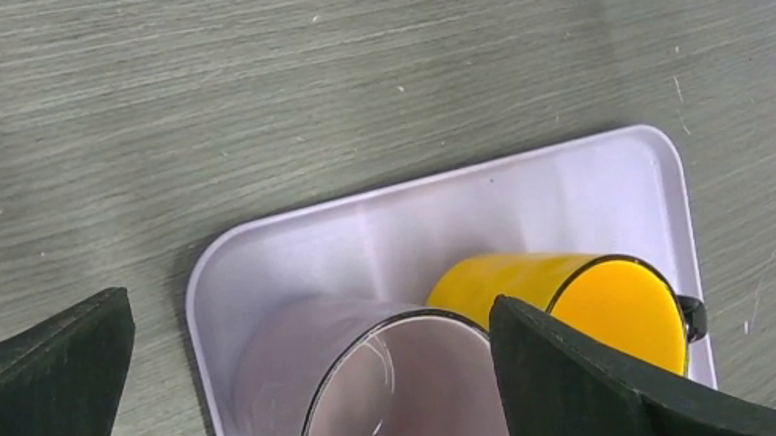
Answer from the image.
On which side, left or right, of the fingers is the lavender rectangular tray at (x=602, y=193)? Tell me briefly. It's right for the lavender rectangular tray.
is the gripper right of the mauve-pink mug at (x=369, y=410) no
Which direction and how far sideways to align the fingertips with the bright yellow mug at (x=612, y=297)? Tell me briefly. Best guess: 4.9 in to the right.
How far forward until the jaws are level with the lavender rectangular tray? Tell me briefly. I'd say 6.5 in.
